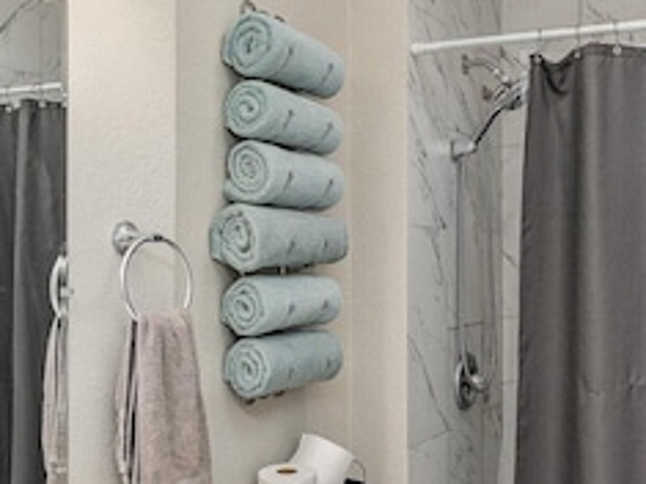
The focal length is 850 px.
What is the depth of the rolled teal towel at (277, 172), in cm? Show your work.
Edge pixels: (224, 169), (344, 188)
True span ≈ 24.1 cm
Apparent span = √((344 - 224)² + (188 - 169)²) = 121 px
Distance from the camera = focal length · true span / apparent span = 850 · 24.1 / 121 = 169.3 cm
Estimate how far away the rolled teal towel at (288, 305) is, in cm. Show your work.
Edge pixels: (220, 310), (342, 297)
True span ≈ 24.4 cm
Apparent span = √((342 - 220)² + (310 - 297)²) = 123 px
Distance from the camera = focal length · true span / apparent span = 850 · 24.4 / 123 = 168.6 cm
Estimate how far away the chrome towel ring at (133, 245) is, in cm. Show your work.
Edge pixels: (132, 221), (132, 318)
True span ≈ 15.9 cm
Apparent span = 318 - 221 = 97 px
Distance from the camera = focal length · true span / apparent span = 850 · 15.9 / 97 = 139.3 cm
